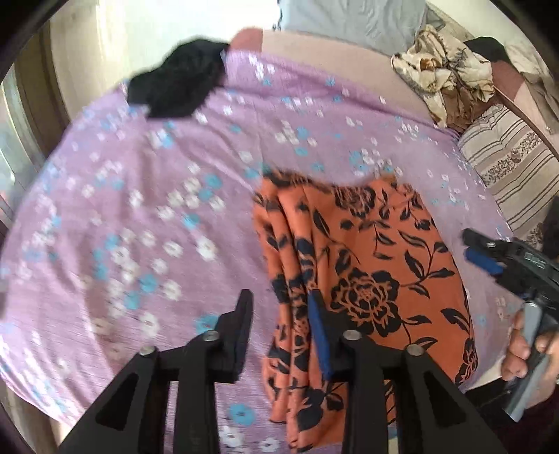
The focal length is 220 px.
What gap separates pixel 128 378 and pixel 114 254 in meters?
0.22

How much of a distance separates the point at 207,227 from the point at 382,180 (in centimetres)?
23.1

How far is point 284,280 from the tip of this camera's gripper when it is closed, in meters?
0.04

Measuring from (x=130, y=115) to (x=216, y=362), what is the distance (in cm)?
59.7

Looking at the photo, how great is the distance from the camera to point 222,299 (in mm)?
198

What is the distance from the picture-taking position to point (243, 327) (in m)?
0.09

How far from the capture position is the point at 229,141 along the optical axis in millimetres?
340

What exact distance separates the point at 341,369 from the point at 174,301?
0.18m

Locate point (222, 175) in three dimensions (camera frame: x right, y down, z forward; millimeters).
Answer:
(-80, -92, 291)

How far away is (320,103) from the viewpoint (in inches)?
18.52

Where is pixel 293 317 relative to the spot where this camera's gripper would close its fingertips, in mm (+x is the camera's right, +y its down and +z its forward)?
(11, 21, 16)

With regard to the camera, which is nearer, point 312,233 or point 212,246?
point 312,233

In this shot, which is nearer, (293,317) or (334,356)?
(334,356)

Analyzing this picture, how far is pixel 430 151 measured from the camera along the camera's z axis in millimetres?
446

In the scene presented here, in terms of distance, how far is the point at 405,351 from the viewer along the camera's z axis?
6.3 centimetres

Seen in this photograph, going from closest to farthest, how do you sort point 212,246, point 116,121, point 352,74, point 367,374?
point 367,374
point 212,246
point 116,121
point 352,74

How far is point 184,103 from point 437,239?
545mm

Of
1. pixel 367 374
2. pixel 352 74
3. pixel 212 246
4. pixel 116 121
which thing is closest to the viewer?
pixel 367 374

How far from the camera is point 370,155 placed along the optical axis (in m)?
0.37

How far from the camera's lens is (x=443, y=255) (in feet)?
0.64

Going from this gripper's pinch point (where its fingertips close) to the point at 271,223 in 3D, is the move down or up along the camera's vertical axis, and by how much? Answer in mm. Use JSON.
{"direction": "up", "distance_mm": 49}

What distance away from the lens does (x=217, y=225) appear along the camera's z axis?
0.804ft

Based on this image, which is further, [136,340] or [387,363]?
[136,340]

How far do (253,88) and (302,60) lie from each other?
158 mm

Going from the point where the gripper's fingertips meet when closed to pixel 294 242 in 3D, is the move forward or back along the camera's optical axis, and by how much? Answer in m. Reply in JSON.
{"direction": "forward", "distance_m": 0.048}

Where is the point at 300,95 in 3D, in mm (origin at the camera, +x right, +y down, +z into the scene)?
(59, -386, 476)

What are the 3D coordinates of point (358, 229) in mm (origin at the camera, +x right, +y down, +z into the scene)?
(84, -11, 214)
